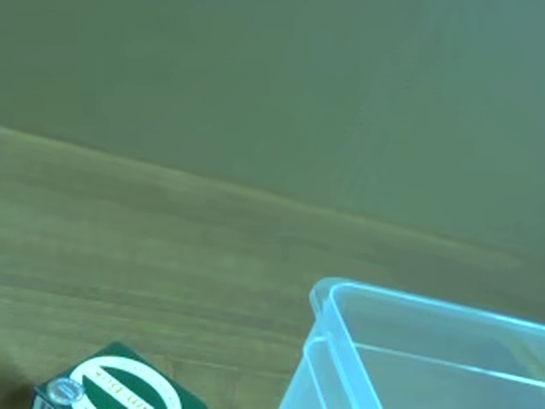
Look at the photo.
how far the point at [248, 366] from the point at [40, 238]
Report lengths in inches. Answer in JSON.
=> {"value_in": 6.6}
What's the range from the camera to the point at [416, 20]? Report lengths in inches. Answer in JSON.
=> {"value_in": 23.8}
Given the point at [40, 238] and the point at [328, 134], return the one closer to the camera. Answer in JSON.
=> {"value": "point at [40, 238]"}
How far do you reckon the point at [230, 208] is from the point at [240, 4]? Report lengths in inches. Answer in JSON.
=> {"value_in": 6.8}
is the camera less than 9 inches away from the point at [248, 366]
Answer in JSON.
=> {"value": false}
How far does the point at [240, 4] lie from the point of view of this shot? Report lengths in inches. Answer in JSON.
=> {"value_in": 22.3}
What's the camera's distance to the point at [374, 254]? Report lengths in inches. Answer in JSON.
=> {"value_in": 24.2}
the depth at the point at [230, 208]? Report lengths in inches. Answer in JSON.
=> {"value_in": 23.2}
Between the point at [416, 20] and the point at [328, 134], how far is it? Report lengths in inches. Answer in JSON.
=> {"value_in": 4.7}
